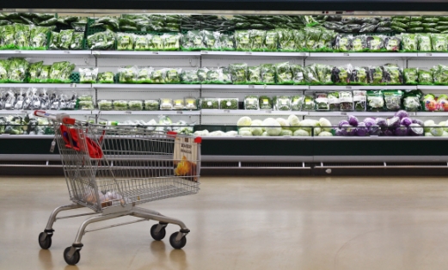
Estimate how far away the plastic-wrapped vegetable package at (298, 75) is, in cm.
731.2
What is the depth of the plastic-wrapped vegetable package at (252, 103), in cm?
725.0
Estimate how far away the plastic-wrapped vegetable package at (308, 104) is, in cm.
732.0
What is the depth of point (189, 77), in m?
7.172
